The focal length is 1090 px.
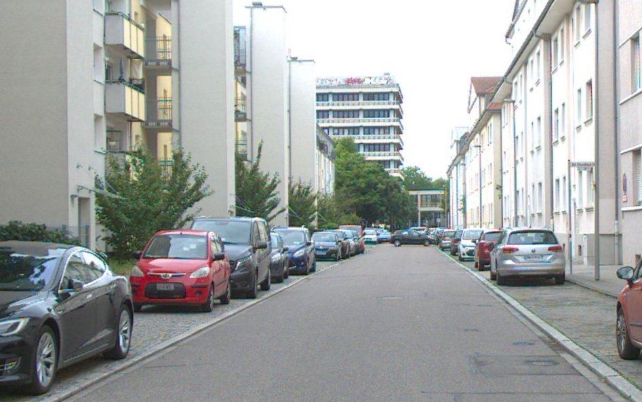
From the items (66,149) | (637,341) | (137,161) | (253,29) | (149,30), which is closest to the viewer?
(637,341)

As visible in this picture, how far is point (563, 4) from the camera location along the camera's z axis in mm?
44088

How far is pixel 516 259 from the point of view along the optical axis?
1095 inches

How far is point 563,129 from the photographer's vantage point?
47381 millimetres

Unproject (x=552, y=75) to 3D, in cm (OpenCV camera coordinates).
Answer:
(1072, -555, 4997)

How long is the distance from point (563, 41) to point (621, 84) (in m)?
16.0

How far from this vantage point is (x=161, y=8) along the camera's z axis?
55.9m

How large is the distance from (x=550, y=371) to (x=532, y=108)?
4471 cm

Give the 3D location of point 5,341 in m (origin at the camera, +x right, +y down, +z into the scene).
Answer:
(-2.99, 1.28, 10.79)

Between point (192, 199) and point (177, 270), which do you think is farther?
point (192, 199)

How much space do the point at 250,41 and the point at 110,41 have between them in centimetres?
3076

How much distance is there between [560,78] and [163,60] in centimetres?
2170

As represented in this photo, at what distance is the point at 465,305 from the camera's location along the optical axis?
2170cm

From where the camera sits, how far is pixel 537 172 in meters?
53.2

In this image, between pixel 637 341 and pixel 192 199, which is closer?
pixel 637 341

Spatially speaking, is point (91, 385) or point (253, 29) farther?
point (253, 29)

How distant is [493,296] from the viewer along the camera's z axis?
79.8ft

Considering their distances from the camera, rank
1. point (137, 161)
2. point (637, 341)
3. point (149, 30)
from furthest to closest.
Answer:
point (149, 30) → point (137, 161) → point (637, 341)

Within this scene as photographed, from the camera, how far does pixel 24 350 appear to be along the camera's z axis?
11.0m

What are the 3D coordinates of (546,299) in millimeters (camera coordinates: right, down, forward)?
(4687, 1957, 22417)

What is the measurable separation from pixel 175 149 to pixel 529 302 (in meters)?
33.5

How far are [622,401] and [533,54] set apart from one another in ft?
153

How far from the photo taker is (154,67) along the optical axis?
53.4m
